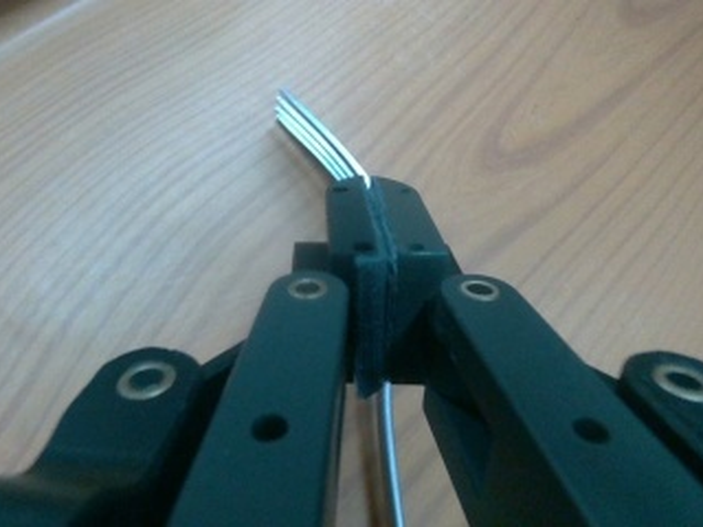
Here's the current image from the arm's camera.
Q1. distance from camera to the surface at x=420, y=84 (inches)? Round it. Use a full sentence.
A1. The surface at x=420, y=84 appears at a camera distance of 6 in.

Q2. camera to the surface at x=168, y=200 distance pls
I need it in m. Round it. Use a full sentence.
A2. From the viewpoint of this photo, the surface at x=168, y=200 is 0.12 m away.

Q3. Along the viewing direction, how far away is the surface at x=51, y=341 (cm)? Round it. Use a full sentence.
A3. The surface at x=51, y=341 appears at a camera distance of 11 cm.

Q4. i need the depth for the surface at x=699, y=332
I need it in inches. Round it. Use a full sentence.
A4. The distance from the camera to the surface at x=699, y=332 is 7 in.

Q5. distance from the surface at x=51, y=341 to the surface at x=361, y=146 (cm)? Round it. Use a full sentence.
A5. The distance separating the surface at x=51, y=341 and the surface at x=361, y=146 is roughly 10 cm.

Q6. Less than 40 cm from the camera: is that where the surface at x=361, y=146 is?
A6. yep

